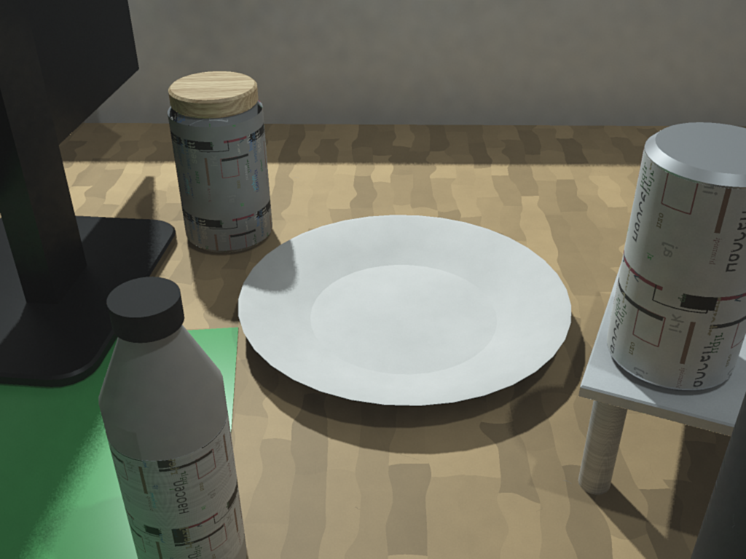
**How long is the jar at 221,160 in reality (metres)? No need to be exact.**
Measured end to end, the jar at 221,160 is approximately 0.15m.

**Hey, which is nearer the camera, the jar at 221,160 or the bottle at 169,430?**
Between the jar at 221,160 and the bottle at 169,430, the lens is nearest to the bottle.

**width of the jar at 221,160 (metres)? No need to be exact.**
Side to side, the width of the jar at 221,160 is about 0.07m.

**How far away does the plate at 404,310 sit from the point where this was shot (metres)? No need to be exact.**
Relative to the camera, the plate at 404,310 sits at a depth of 0.61m.

